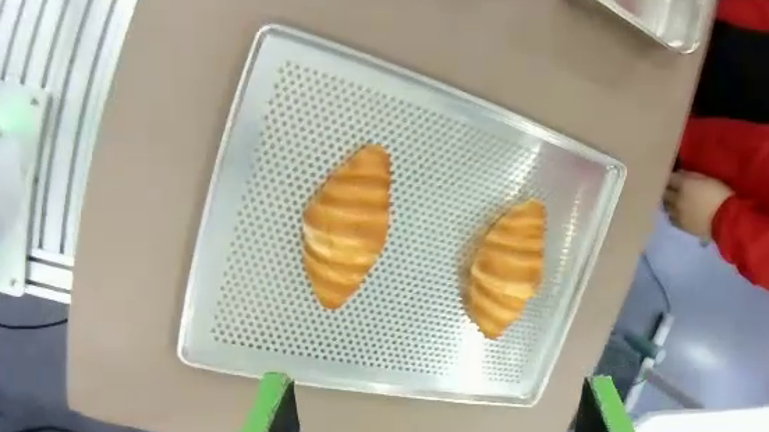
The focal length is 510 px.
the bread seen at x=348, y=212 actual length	12.6 centimetres
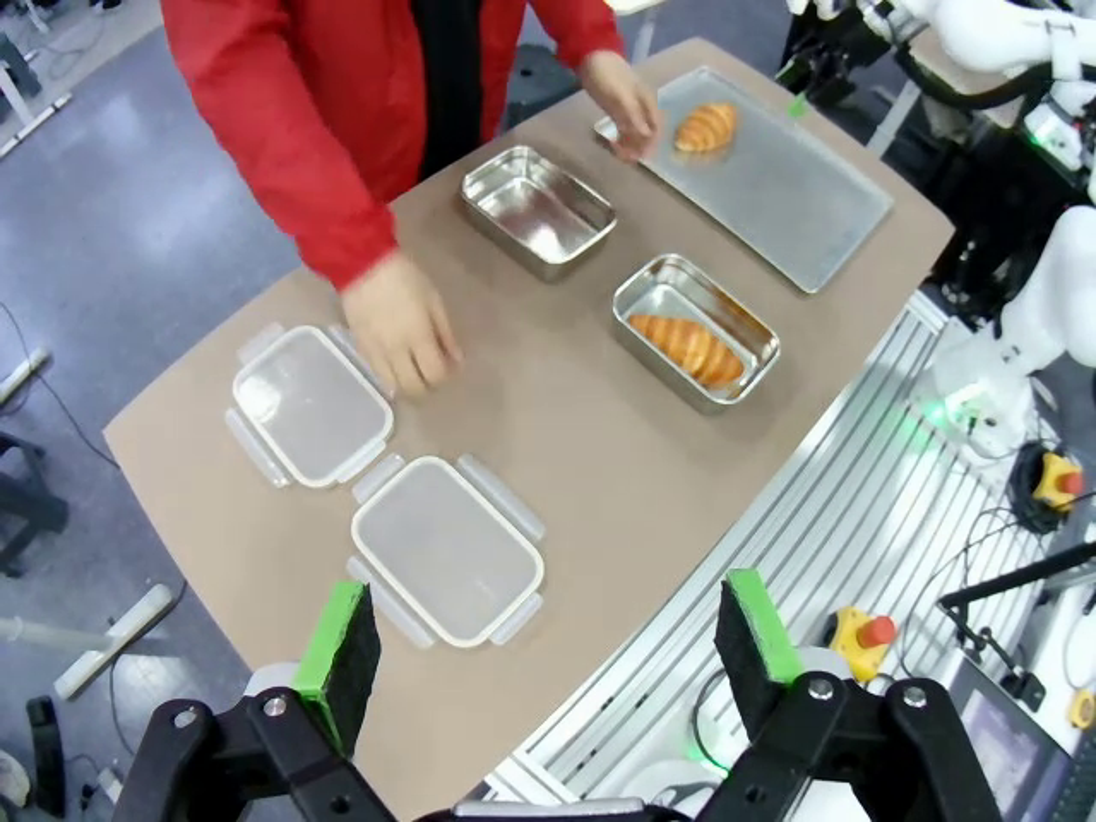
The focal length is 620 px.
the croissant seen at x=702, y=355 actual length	11.8 centimetres
